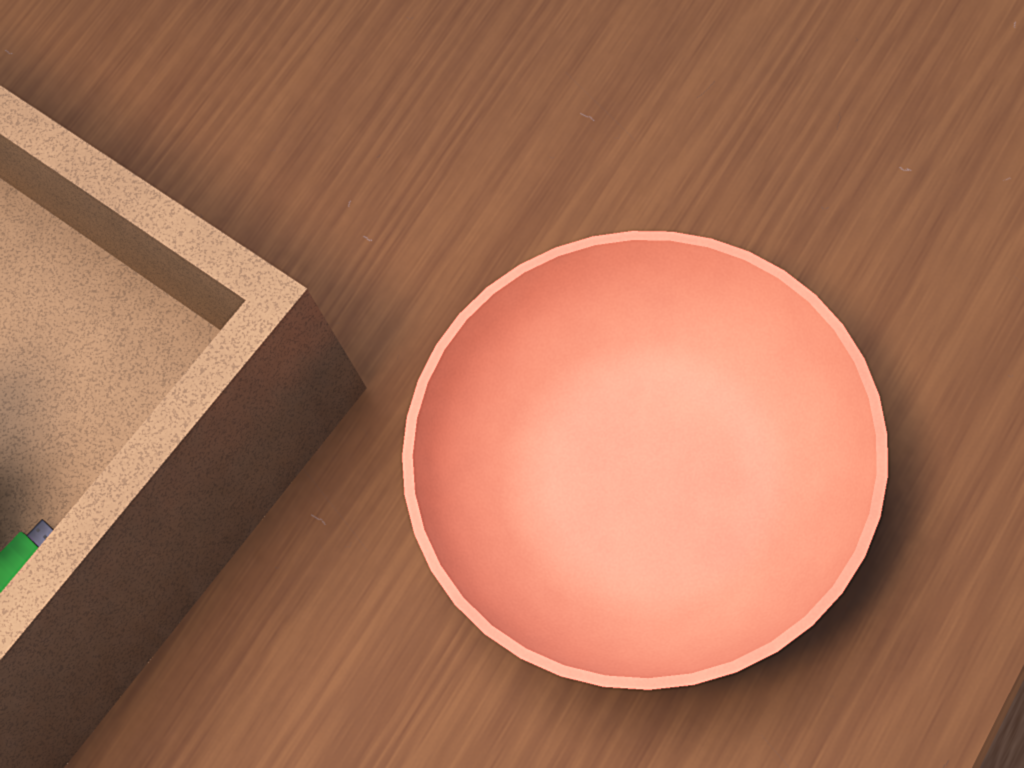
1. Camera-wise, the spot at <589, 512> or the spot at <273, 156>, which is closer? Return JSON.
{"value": "spot at <589, 512>"}
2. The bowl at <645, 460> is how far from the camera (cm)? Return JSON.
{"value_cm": 43.6}
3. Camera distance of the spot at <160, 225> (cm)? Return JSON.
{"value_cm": 40.5}
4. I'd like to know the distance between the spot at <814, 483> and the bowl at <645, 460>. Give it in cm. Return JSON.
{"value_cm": 5.2}
